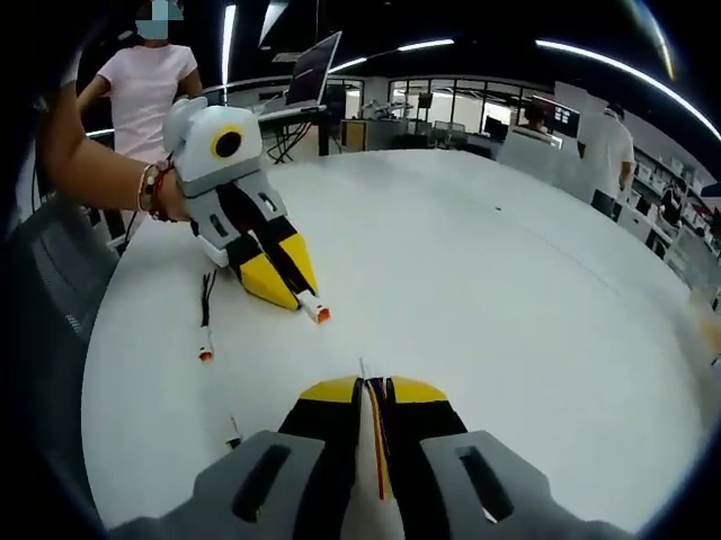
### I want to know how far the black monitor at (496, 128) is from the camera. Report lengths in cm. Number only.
347.4

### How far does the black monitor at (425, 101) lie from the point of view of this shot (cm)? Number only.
364.2

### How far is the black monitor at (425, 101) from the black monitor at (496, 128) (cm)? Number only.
147.3

